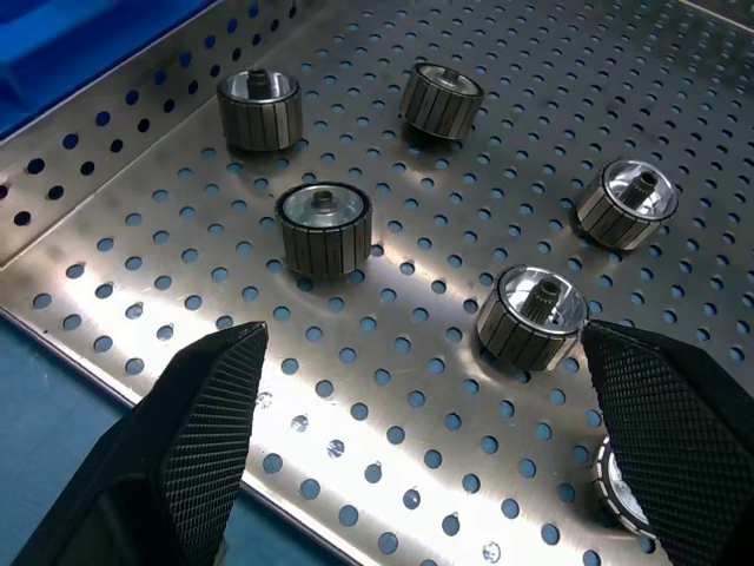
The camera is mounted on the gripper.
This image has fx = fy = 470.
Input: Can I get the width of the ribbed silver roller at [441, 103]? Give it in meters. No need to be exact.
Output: The ribbed silver roller at [441, 103]: about 0.04 metres.
